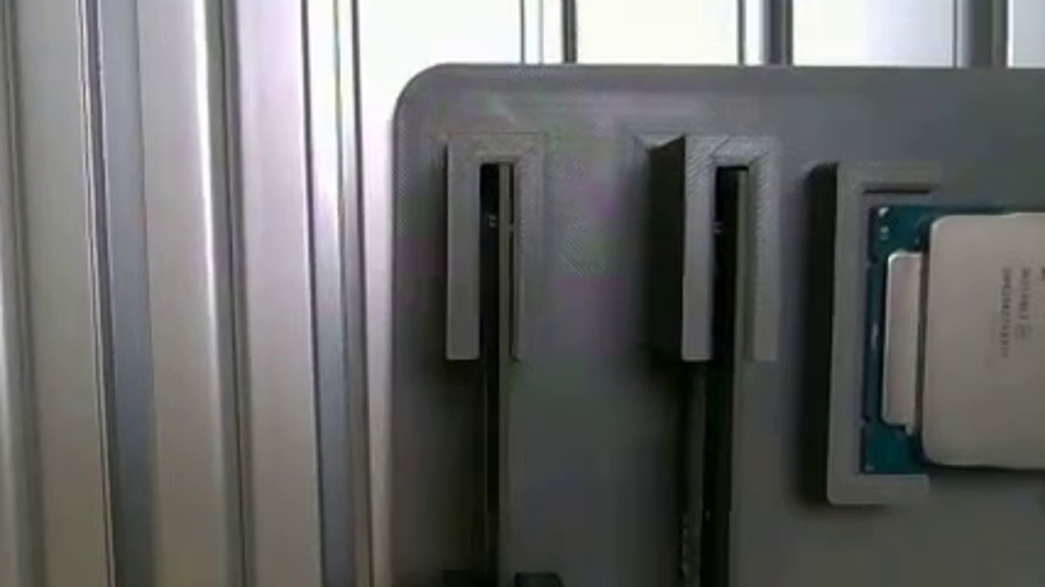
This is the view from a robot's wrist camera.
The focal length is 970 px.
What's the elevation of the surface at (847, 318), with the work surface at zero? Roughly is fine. Around 2 centimetres
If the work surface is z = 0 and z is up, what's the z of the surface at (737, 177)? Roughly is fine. Around 3 centimetres
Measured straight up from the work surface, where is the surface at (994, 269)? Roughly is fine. Around 2 centimetres
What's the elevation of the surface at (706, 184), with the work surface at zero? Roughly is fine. Around 3 centimetres
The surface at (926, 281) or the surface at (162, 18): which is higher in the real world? The surface at (926, 281)
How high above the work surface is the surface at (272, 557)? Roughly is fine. Around 0 centimetres
